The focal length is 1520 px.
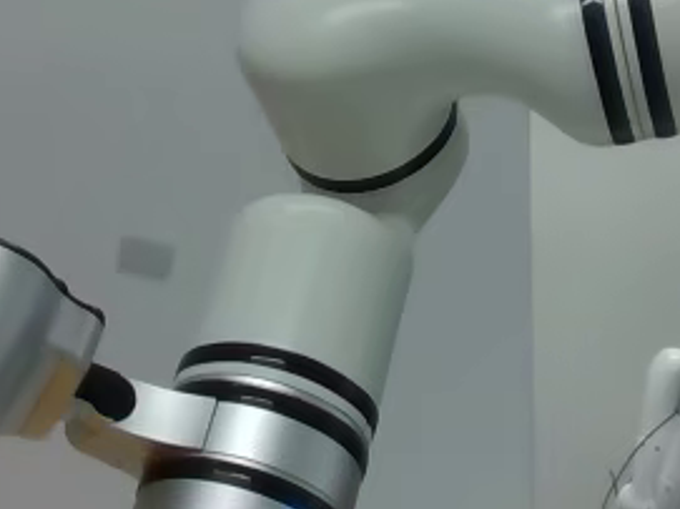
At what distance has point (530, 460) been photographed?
801 millimetres

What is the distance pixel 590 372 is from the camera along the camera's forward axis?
2.630 m

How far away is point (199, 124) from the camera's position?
2.679 ft

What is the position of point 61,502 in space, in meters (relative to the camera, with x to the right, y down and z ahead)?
(-0.151, 0.135, 0.824)

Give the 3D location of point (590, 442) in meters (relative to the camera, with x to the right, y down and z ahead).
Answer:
(0.414, 0.313, 2.627)

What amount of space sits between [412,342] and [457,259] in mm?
49

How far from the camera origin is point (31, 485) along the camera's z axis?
82.6cm

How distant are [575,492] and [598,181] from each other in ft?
1.710

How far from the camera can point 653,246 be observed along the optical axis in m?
2.631

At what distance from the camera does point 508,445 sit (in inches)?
31.64

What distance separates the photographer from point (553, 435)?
2.631m

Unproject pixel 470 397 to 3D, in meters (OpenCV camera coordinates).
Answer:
(0.067, 0.074, 0.804)

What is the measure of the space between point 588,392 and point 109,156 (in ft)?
6.260

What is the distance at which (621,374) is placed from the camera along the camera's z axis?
2.627m

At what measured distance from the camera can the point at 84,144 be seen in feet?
2.699

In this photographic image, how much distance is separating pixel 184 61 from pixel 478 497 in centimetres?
27.6
